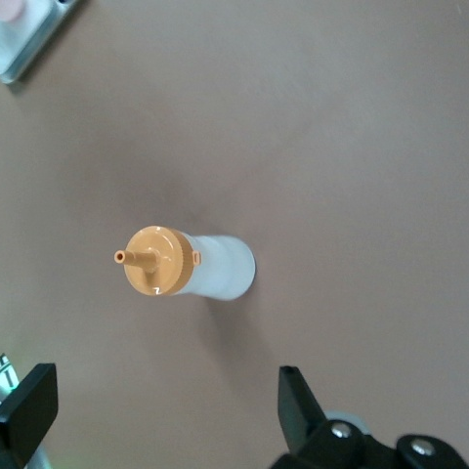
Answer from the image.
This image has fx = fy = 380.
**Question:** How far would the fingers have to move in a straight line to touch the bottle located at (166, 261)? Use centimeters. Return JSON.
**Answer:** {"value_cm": 12.3}

